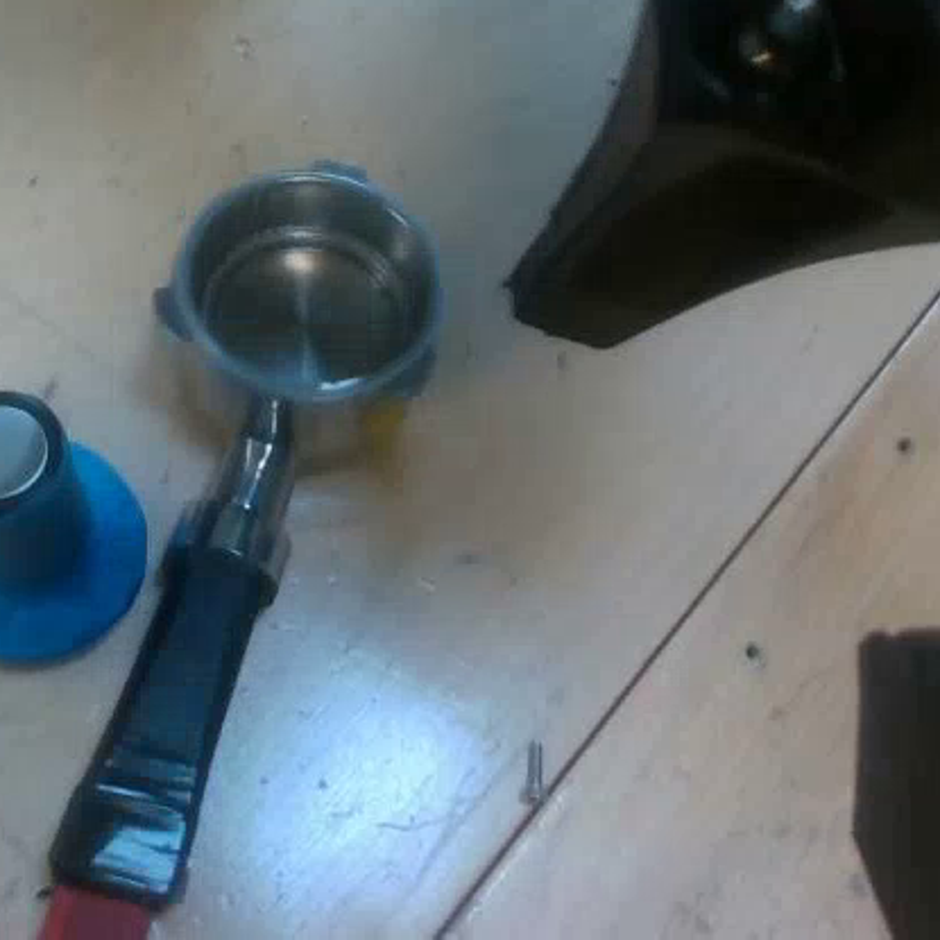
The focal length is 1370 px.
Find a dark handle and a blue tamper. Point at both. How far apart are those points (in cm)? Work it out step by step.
Dark handle: at (127, 827), depth ≈ 26.9 cm
Blue tamper: at (26, 537), depth ≈ 25.7 cm
Difference across the image ≈ 6.0 cm
Depth difference = 26.9 - 25.7 = 1.2 cm
Distance = √(difference across the image² + depth difference²) = √(6.0² + 1.2²) = 6.1 cm
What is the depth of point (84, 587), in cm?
29.2
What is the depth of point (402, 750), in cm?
30.6
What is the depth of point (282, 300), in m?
0.321
